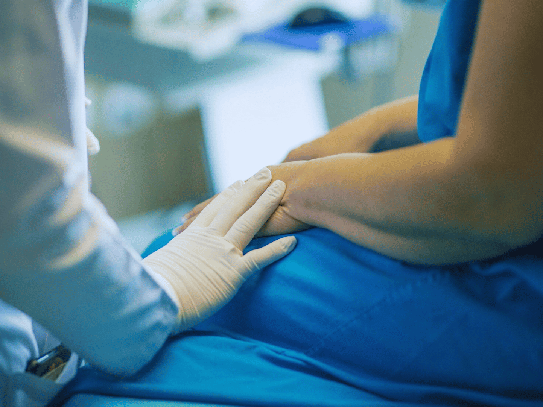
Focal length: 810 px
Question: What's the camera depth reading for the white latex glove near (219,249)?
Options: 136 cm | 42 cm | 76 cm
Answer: 76 cm

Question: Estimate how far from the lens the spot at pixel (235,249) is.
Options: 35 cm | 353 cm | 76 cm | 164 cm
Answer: 76 cm

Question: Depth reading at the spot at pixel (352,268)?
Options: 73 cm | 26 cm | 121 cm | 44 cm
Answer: 73 cm

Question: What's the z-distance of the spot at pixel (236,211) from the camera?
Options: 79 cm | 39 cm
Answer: 79 cm

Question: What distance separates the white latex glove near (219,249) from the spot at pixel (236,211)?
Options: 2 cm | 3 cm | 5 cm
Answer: 5 cm

